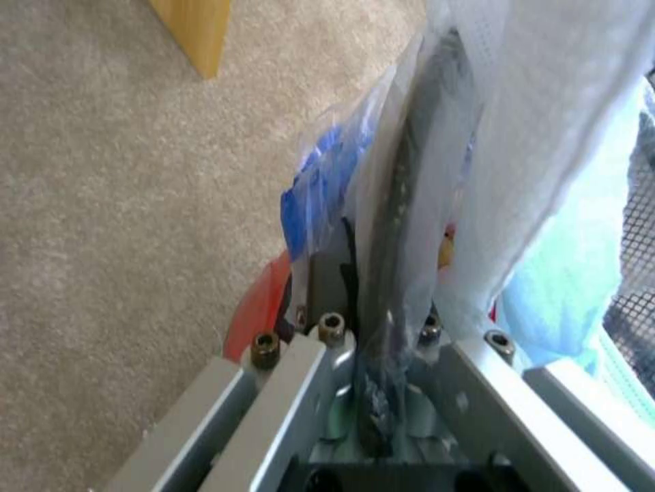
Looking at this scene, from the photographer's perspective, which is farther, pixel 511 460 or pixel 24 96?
pixel 24 96

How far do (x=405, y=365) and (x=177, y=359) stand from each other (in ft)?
1.11

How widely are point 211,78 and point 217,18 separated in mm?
81

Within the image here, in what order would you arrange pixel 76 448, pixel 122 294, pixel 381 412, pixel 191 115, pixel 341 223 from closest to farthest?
1. pixel 381 412
2. pixel 341 223
3. pixel 76 448
4. pixel 122 294
5. pixel 191 115

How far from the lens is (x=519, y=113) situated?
72mm

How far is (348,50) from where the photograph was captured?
2.387ft

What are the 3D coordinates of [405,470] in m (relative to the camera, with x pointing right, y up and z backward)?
(0.015, -0.032, -0.064)

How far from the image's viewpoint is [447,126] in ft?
0.30

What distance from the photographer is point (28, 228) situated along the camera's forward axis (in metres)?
0.34

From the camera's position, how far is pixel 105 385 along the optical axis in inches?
12.98

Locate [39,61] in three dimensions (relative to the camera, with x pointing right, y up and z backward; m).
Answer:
(-0.356, 0.168, -0.411)

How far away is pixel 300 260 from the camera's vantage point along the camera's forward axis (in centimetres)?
13.0

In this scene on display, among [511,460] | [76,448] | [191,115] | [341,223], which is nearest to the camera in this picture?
[511,460]

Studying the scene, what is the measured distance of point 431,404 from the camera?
0.09 metres

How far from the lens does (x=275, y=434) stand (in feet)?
0.21

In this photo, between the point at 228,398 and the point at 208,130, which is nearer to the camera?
the point at 228,398

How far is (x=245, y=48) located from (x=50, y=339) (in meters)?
0.43

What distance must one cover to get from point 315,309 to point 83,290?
1.166ft

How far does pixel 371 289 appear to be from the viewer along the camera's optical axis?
9.2 cm

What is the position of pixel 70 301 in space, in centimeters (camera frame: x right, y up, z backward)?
(-26.3, -4.5, -34.0)

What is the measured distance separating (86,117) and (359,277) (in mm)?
457

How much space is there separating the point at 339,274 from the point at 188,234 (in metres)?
0.36

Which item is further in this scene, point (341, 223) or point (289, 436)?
point (341, 223)
